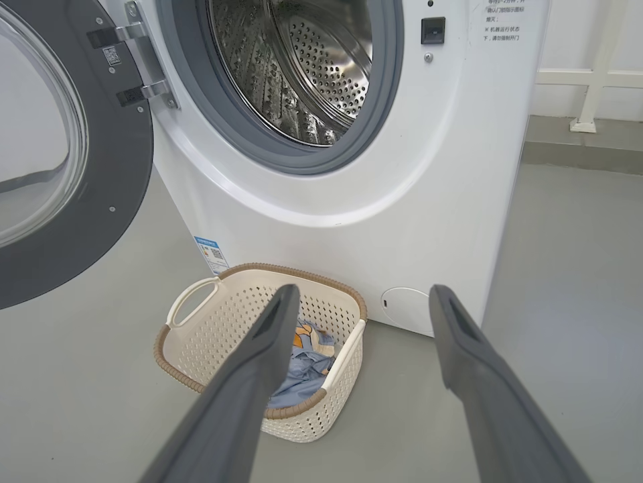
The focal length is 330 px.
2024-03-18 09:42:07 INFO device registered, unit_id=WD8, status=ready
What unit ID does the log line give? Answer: The unit ID is WD8.
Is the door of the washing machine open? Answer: Yes, the washing machine door is open.
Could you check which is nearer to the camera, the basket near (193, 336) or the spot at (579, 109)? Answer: The basket near (193, 336)
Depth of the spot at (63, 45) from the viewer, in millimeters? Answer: 378 mm
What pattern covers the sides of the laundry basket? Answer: Rows of small holes
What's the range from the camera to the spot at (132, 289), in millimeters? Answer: 797 mm
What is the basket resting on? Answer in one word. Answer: Floor
